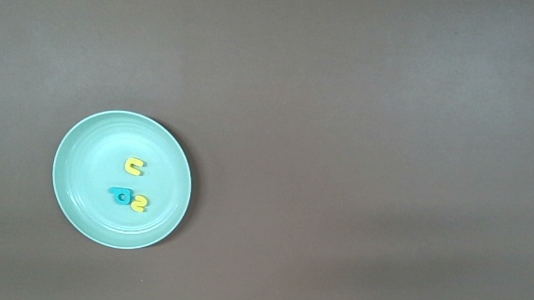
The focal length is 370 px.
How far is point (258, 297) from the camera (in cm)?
57.8
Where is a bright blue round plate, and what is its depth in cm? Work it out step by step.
Location: (94, 152)
Edge pixels: (53, 179), (190, 179)
Size in the image = 190 - 53 = 137 px
Real size ≈ 19.7 cm
Distance = focal length · real size / size in the image = 370 · 19.7 / 137 = 53.2 cm
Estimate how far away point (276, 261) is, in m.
0.565
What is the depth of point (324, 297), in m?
0.576
